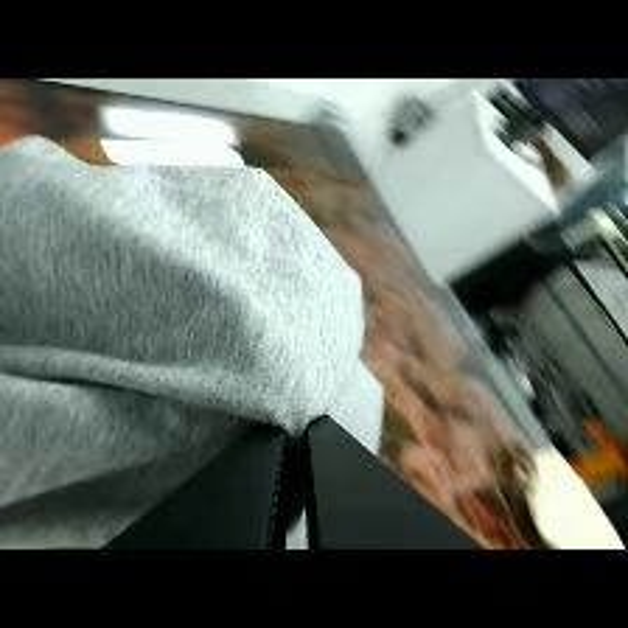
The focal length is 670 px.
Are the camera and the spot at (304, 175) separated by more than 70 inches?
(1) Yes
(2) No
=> (2)
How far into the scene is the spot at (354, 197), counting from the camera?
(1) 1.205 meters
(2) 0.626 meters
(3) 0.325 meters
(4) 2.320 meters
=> (1)
